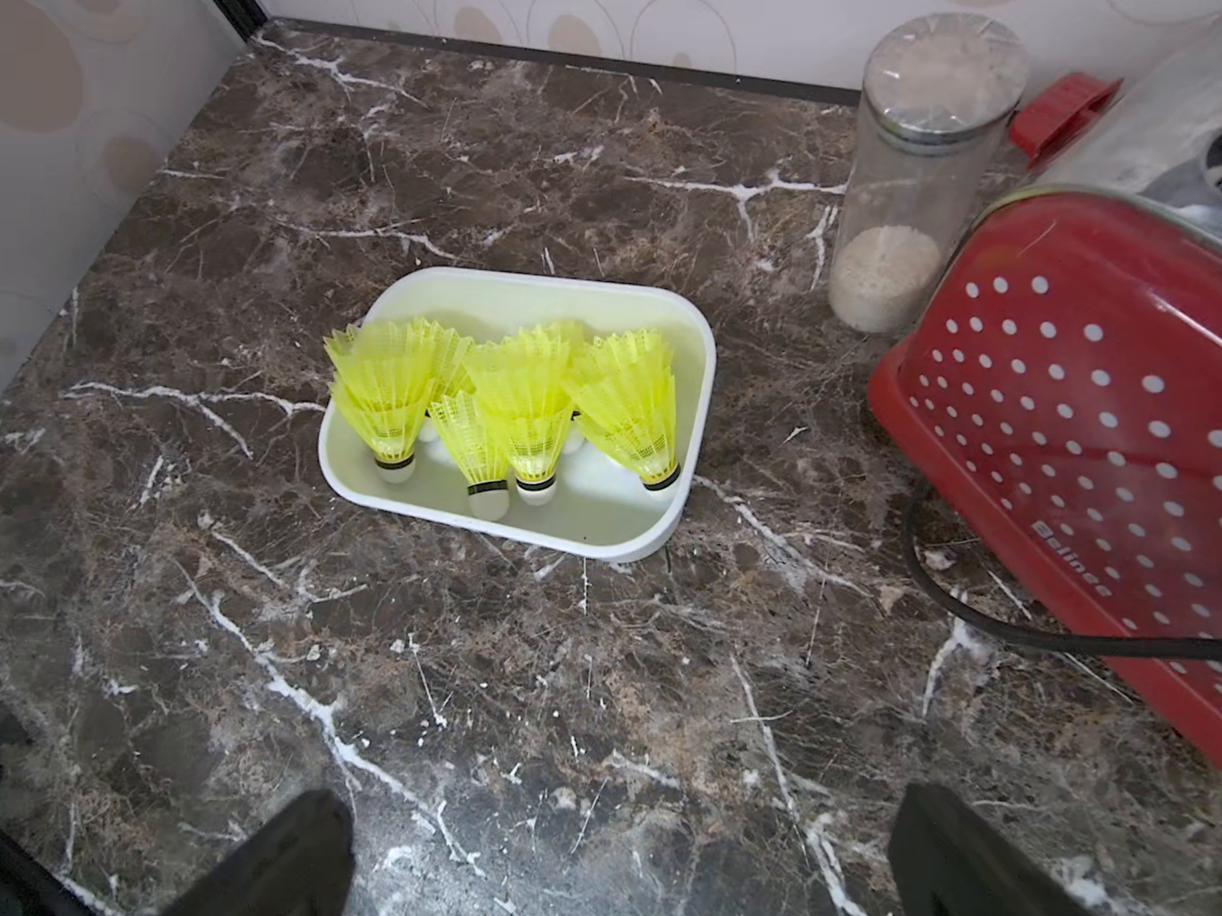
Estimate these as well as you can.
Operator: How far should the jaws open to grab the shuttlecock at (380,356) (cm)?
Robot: 5.9 centimeters
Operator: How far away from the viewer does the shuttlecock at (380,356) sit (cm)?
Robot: 37.9 centimeters
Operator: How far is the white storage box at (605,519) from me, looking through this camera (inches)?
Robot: 15.3 inches
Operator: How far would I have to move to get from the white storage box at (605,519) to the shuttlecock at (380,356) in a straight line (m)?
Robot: 0.177 meters
